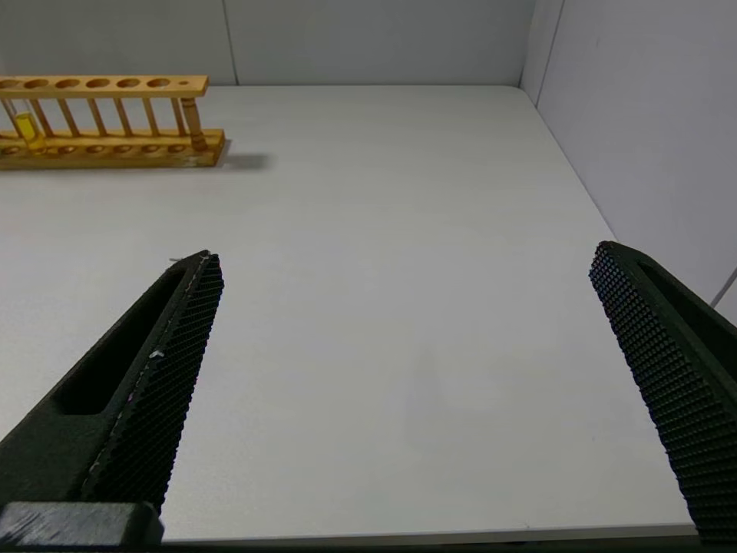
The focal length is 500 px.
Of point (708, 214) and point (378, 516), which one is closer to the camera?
point (378, 516)

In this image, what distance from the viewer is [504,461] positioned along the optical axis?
29.3cm

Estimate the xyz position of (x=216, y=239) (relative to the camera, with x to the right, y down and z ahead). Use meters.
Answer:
(-0.137, -0.034, 0.452)

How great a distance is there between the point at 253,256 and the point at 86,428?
1.227 feet

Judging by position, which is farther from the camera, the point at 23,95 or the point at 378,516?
the point at 23,95

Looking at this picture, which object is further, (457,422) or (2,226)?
(2,226)

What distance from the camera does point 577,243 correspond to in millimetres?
489

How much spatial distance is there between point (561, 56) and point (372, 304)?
1.502 feet

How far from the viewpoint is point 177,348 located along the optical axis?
0.304 ft

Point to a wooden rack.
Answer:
(104, 83)

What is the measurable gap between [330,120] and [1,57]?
18.61 inches

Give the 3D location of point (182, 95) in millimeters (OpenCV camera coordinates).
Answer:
(-196, -190, 527)

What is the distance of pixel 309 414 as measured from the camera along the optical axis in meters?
0.301

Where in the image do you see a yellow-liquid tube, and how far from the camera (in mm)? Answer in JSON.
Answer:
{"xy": [28, 130], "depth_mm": 550}

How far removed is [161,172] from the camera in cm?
55.0

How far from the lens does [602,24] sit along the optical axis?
0.538 m

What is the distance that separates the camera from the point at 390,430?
0.985 feet

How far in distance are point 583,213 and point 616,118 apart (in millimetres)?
99

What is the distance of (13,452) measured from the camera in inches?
2.49
